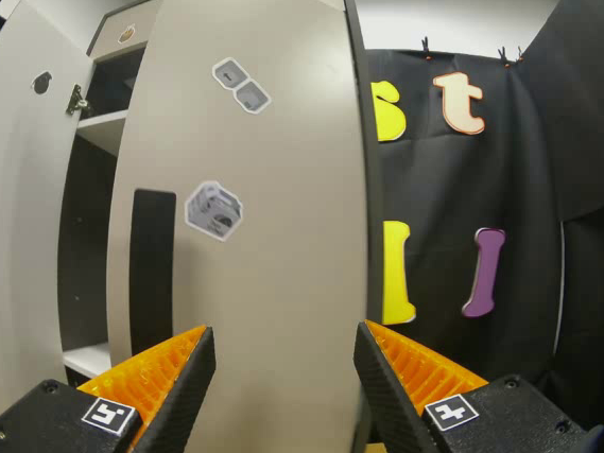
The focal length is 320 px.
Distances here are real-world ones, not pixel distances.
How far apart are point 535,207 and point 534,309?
1.192 ft

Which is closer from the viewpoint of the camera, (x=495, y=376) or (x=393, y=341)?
(x=393, y=341)

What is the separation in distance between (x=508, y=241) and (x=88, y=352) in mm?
1090

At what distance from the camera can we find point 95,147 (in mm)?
564

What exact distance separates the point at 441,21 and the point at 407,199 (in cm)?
86.6

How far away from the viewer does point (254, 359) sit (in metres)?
0.278

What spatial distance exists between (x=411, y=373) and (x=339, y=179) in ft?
0.797

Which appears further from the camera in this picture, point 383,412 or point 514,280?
point 514,280

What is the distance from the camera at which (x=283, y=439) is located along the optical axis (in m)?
0.272

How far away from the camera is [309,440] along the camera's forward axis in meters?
0.274

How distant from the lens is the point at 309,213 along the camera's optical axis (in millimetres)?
306

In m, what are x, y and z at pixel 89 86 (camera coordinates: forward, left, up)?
(0.491, 0.436, 0.332)

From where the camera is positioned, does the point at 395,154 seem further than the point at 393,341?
Yes

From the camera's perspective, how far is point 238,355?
0.274 metres

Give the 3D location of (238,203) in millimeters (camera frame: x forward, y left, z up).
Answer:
(284, 57, 24)

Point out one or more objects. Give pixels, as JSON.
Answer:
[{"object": "handle", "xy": [150, 261]}]

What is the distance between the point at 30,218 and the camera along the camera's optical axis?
15.43 inches

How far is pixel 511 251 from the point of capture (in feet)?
2.560
